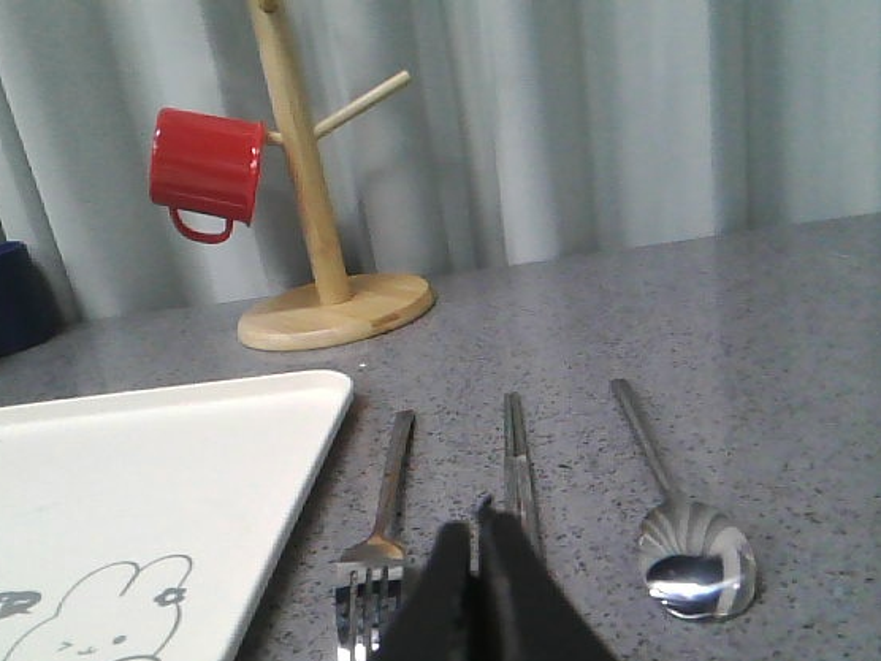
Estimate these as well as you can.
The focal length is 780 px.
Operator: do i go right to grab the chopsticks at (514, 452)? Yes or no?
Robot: yes
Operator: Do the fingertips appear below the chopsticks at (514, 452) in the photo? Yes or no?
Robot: yes
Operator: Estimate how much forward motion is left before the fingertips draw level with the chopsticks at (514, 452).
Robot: ~0.22 metres
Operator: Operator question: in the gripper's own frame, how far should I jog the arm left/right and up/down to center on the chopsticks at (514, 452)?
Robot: 0.02 metres to the right, then 0.09 metres down
